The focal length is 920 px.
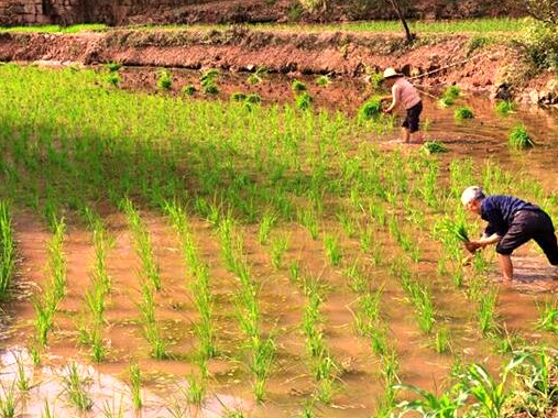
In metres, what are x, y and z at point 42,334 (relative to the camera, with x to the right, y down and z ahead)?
(-1.15, 0.61, 4.47)

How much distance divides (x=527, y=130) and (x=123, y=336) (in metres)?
7.56

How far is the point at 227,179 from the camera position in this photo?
7.96 m

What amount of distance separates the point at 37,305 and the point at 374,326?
6.10 ft

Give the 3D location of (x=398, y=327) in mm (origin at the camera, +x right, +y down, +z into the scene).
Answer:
(596, 588, 4553)

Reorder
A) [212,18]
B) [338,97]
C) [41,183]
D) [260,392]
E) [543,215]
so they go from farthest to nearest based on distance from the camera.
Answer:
[212,18]
[338,97]
[41,183]
[543,215]
[260,392]

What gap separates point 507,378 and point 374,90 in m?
12.4

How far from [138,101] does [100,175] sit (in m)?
5.39

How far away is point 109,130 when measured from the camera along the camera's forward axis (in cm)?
1039

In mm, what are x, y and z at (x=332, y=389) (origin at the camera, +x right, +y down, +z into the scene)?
(225, 755, 3827)

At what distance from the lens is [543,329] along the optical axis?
174 inches

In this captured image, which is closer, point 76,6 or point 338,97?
point 338,97

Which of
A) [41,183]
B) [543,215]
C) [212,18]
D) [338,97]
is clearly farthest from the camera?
[212,18]

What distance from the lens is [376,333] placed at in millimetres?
4183

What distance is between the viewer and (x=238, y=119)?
37.0 ft

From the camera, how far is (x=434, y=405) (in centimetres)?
307

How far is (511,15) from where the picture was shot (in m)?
21.7

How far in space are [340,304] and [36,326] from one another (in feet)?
5.17

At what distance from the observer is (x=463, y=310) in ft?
15.6

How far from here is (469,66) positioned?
1607 cm

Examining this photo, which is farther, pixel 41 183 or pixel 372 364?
pixel 41 183

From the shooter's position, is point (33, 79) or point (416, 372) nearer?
point (416, 372)

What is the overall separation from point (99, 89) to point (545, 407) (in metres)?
12.7
